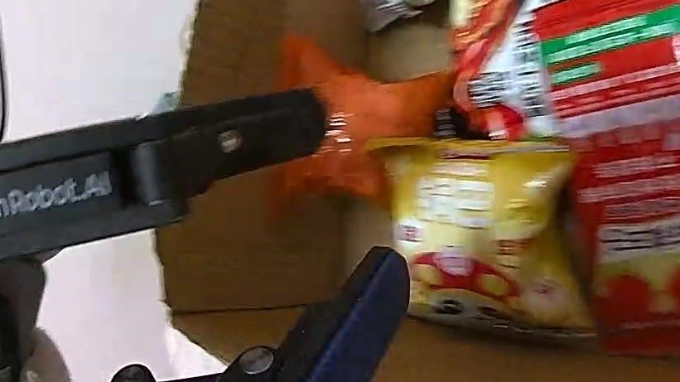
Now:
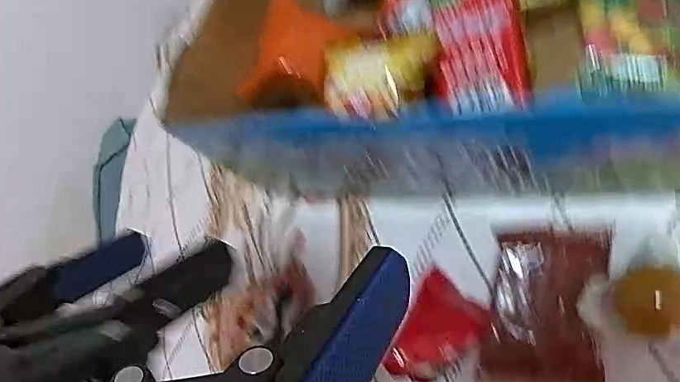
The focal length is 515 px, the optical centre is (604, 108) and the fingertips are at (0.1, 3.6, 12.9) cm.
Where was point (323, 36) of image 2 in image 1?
[371, 114]
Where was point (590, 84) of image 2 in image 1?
out of view
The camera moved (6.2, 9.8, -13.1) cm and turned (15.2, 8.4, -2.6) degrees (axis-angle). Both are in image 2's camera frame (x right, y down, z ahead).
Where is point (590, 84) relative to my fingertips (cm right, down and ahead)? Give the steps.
In image 1: out of view, so can't triangulate
Depth ≈ 27.7 cm
Right of the camera = (x - centre x) · depth / focal length = (590 - 604) · 27.7 / 515 = -0.8 cm
Down from the camera = (y - centre y) · depth / focal length = (84 - 108) · 27.7 / 515 = -1.3 cm
From the fingertips = (right, down, depth) - fingertips = (-0.8, -1.3, 27.7) - (0.1, 3.6, 12.9) = (-0.9, -4.9, 14.8) cm
Is that point where the fingertips would close? no
